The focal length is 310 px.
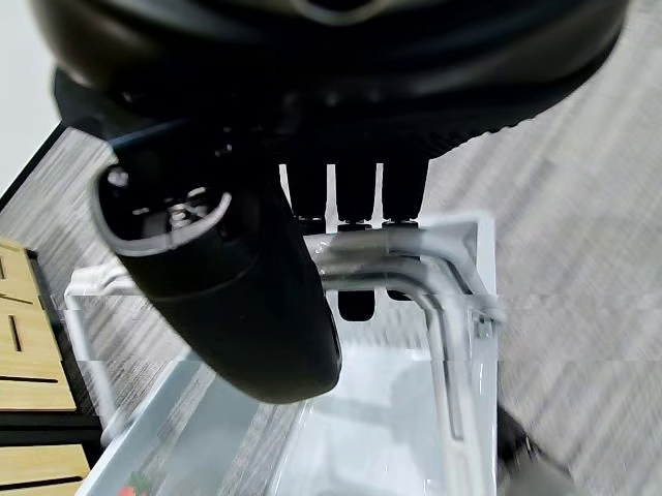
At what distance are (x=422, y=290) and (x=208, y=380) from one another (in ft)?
0.876

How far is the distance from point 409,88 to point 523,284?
64.5 cm

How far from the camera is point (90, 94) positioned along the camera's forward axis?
0.052 metres

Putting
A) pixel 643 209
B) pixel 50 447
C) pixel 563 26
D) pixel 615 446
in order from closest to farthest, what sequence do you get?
pixel 563 26 → pixel 615 446 → pixel 643 209 → pixel 50 447

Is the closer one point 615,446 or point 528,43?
point 528,43

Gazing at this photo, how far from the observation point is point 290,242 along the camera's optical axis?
6.9 centimetres

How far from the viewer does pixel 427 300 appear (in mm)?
111

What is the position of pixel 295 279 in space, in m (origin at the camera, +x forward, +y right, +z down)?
(0.072, -0.008, 0.005)

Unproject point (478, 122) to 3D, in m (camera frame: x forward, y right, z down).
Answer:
(0.060, 0.028, -0.026)

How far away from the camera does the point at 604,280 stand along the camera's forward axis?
538 millimetres

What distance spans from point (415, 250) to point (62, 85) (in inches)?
3.61

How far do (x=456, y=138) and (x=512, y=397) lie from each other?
0.599 metres

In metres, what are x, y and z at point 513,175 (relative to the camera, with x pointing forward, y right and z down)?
(0.671, 0.391, -0.176)

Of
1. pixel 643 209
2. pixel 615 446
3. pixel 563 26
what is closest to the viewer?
pixel 563 26

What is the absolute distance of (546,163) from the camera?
64.9 cm

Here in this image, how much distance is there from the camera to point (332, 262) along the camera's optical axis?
97mm

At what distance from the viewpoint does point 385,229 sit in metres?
0.096

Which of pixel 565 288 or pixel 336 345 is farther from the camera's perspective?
pixel 565 288

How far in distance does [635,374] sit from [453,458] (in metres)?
0.507

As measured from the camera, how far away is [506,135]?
28.06 inches

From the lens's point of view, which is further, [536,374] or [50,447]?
[50,447]

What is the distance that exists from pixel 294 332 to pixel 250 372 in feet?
0.055

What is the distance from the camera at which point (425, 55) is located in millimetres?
47
